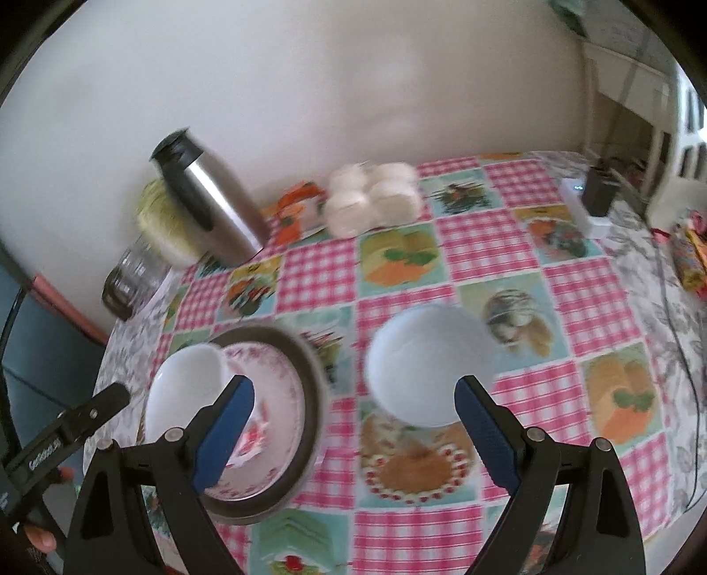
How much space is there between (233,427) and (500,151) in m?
0.628

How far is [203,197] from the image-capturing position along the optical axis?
35.3cm

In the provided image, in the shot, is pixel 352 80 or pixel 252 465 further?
pixel 352 80

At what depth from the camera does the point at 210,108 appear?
38.3 centimetres

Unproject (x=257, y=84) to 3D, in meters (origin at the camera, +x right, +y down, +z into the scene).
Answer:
(-0.177, -0.408, 0.358)

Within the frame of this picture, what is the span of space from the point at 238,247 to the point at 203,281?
118 mm

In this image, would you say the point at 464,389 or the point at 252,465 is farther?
the point at 252,465

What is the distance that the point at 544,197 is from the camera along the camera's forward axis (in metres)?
0.333

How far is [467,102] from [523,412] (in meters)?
0.521

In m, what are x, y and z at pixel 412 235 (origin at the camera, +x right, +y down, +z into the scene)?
(0.084, -0.096, 0.369)

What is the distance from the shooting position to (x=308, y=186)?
469 mm

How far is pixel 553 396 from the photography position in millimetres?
202

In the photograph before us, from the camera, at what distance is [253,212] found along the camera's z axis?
446 mm

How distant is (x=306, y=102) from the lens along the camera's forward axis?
0.399 metres

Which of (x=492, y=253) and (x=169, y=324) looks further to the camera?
(x=169, y=324)

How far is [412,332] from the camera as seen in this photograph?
25.4 cm

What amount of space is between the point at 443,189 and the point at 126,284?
76.6cm
